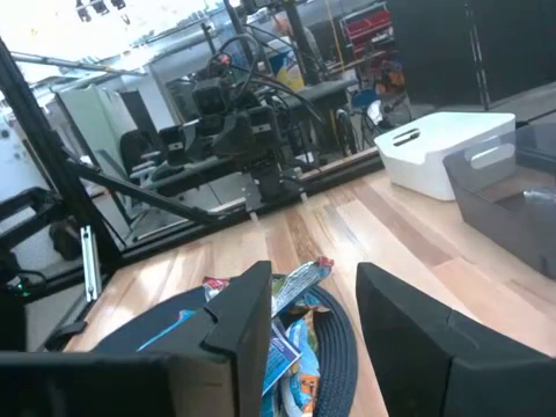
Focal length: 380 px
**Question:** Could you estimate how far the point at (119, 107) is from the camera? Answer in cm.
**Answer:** approx. 423.1 cm

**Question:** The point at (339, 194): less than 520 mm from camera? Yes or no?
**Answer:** no

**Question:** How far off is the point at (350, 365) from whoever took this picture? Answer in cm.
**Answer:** approx. 32.2 cm

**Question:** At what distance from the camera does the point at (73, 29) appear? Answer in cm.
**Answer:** approx. 414.3 cm

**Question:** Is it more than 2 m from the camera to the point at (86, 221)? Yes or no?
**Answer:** no

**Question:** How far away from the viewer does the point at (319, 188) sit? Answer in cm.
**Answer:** approx. 77.0 cm

